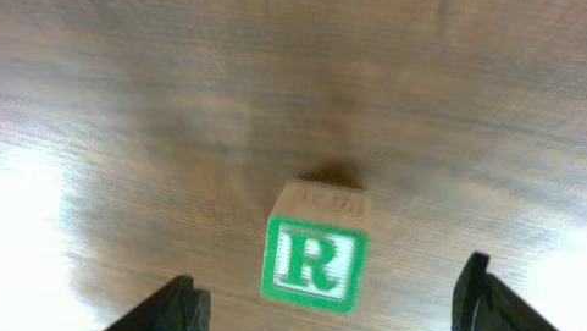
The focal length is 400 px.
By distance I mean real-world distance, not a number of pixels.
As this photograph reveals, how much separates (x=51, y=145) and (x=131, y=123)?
37mm

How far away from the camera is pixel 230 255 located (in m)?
0.163

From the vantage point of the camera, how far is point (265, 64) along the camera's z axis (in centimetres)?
13.4

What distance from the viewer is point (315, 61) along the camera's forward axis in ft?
0.430

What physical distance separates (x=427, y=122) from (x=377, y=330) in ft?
0.291

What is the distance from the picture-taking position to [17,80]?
0.153 m

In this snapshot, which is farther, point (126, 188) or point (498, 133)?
point (126, 188)

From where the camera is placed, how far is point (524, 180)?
132 millimetres

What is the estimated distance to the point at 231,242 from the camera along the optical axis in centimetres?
16.1

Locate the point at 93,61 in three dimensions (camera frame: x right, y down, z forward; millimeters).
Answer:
(-73, -38, 145)

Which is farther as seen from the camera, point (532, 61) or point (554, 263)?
point (554, 263)

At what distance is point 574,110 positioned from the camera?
122mm

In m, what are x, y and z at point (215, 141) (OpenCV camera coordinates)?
(-0.029, -0.009, 0.147)

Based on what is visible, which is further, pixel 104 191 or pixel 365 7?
pixel 104 191

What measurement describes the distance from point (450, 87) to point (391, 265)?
7.0 centimetres

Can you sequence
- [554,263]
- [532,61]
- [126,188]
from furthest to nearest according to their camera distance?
1. [126,188]
2. [554,263]
3. [532,61]

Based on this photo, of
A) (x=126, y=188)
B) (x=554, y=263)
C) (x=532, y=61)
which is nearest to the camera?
(x=532, y=61)

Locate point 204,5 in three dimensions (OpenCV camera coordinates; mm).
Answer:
(-30, -53, 131)

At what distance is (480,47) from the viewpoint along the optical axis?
0.396 feet

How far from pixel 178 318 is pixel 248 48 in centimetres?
8.8

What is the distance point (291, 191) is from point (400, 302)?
6.5 centimetres

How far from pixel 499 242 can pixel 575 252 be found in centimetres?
2.6

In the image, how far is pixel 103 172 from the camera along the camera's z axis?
6.30 inches
